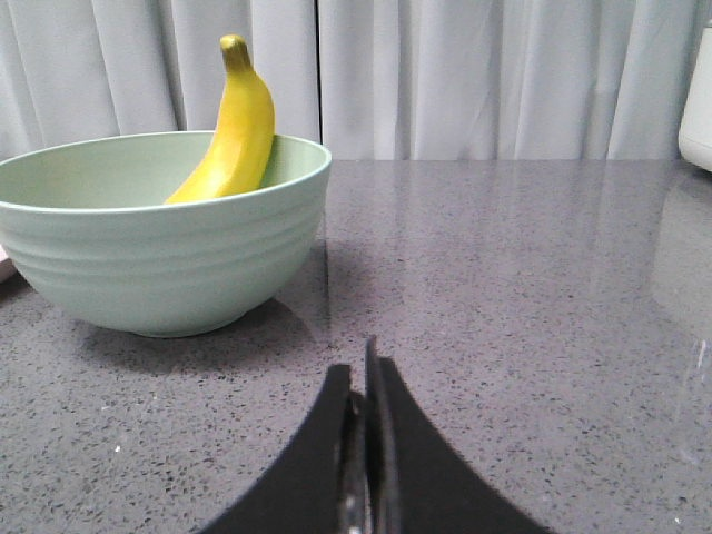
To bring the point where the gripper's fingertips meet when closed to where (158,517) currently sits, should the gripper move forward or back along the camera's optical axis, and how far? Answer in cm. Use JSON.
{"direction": "forward", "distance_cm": 9.1}

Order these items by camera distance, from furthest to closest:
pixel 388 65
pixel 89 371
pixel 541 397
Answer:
pixel 388 65
pixel 89 371
pixel 541 397

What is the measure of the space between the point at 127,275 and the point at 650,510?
9.39 inches

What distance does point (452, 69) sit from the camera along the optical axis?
68.7cm

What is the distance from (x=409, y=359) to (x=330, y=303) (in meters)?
0.080

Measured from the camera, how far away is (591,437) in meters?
0.244

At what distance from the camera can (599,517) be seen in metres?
0.206

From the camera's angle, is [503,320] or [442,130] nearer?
[503,320]

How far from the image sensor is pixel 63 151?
36.9 centimetres

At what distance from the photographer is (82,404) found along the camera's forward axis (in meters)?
0.267

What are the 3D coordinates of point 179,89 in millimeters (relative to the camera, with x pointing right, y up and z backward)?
(-237, 226, -755)

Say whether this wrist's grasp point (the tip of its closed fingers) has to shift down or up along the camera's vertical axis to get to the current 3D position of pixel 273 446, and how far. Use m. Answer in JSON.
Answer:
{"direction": "down", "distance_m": 0.052}

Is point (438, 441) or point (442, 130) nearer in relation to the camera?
point (438, 441)

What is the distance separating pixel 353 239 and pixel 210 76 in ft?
1.316

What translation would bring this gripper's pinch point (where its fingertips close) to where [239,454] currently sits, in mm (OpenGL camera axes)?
(-51, -54, -120)

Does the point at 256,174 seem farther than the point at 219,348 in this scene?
Yes

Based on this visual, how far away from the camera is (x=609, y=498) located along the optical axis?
0.214 meters

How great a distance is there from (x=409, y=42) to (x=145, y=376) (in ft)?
1.806

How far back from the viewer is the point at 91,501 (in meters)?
0.214

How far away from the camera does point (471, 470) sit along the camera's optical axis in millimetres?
74

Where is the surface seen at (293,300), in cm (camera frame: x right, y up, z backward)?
(-4.0, -3.1, -36.3)

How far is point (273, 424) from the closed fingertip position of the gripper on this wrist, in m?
0.149

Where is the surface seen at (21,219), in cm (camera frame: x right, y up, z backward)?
(-14.8, 1.5, -24.8)

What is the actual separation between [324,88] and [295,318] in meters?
0.465

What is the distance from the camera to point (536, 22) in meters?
0.655

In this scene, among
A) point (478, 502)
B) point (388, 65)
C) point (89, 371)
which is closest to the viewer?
point (478, 502)

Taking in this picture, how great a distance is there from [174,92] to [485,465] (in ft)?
2.242
